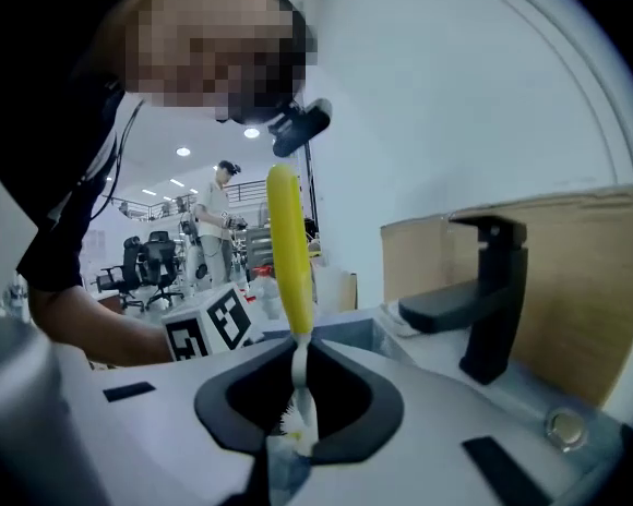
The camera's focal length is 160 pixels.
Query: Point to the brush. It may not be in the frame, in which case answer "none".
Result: x=289, y=255
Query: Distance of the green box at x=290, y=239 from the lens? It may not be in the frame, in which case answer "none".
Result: none
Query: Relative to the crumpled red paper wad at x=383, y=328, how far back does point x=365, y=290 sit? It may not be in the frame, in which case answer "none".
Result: none
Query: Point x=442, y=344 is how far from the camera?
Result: Estimated at 19.5 cm.
